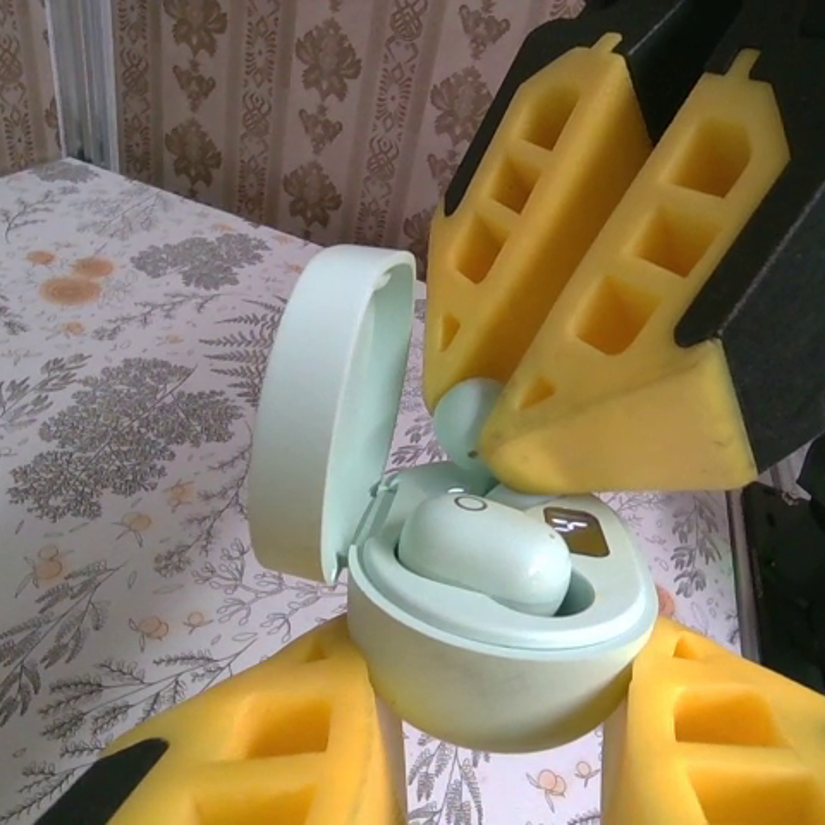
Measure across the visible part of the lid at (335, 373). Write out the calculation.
Physical span: about 3.8 cm
Edges: (291, 572), (363, 249)
Span in pixels = sqrt((363 - 291)^2 + (572 - 249)^2) = 331 px
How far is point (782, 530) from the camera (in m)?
0.492
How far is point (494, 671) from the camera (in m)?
0.068
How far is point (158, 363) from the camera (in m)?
0.472
